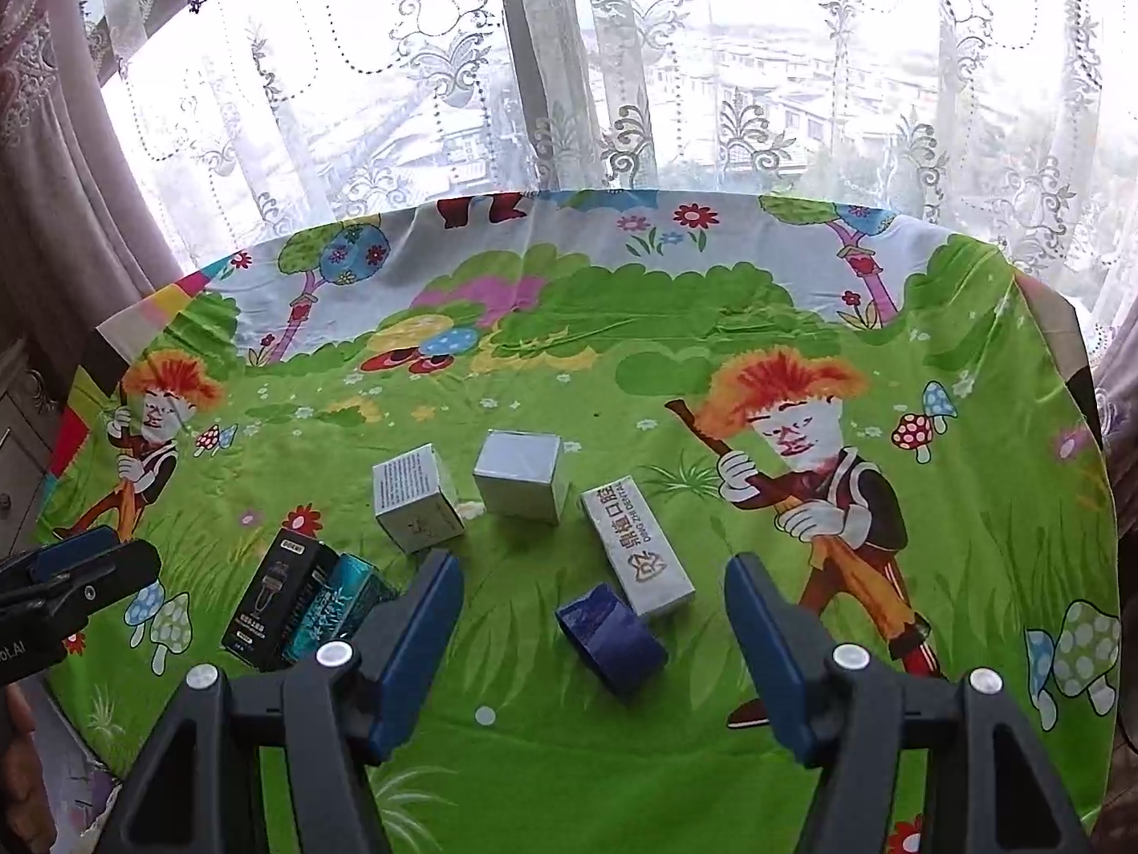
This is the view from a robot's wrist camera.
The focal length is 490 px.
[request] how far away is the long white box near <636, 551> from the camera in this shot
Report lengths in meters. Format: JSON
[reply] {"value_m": 0.240}
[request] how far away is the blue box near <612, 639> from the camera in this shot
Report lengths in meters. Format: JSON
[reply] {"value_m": 0.201}
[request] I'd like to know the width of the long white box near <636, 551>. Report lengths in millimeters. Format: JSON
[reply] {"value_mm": 31}
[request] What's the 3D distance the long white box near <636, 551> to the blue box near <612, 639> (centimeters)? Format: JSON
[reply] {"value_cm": 5.1}
